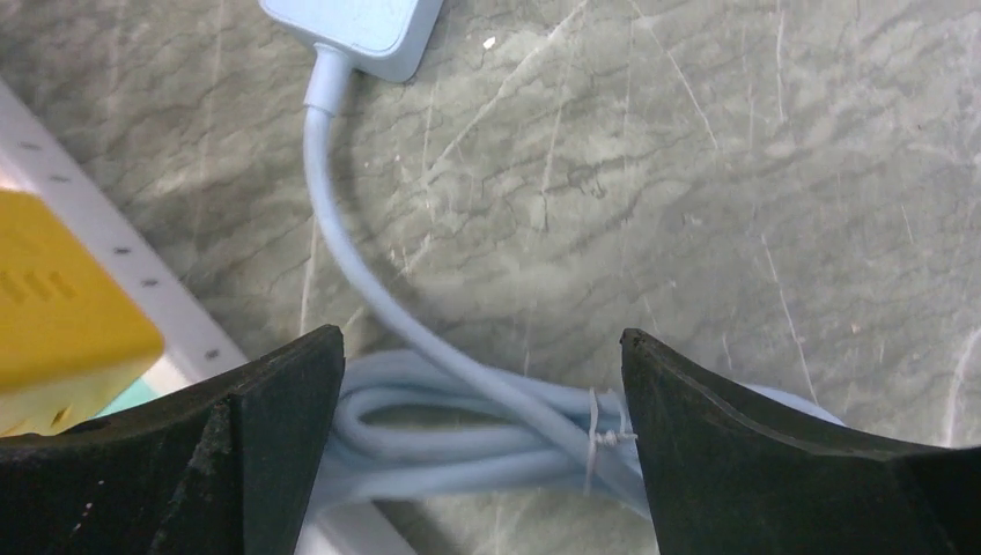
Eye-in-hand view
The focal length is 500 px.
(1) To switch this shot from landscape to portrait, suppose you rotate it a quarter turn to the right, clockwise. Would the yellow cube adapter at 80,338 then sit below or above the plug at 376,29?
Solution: Above
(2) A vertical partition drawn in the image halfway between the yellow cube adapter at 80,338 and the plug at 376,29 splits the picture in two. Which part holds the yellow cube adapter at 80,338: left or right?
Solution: Left
